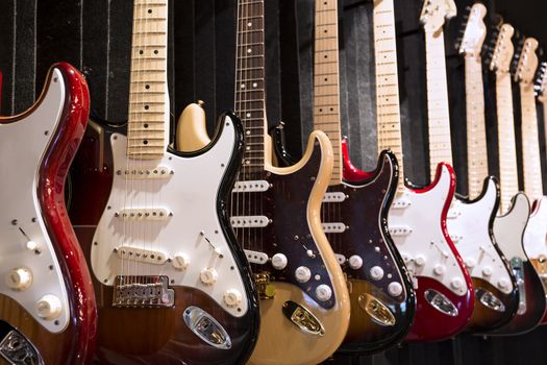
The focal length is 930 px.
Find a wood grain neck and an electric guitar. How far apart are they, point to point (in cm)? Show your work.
Wood grain neck: at (438, 101), depth: about 258.3 cm
Electric guitar: at (482, 197), depth: about 238.3 cm
Gap in the image plane: about 27.4 cm
Depth gap = 258.3 - 238.3 = 20.0 cm
Distance = sqrt(gap in the image plane^2 + depth gap^2) = sqrt(27.4^2 + 20.0^2) = 33.9 cm
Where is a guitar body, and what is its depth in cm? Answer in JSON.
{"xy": [373, 252], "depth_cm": 194.1}
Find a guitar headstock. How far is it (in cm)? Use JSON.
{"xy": [503, 50], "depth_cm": 309.7}
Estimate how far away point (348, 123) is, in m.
2.542
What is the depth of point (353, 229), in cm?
195.8
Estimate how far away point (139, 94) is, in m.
1.748
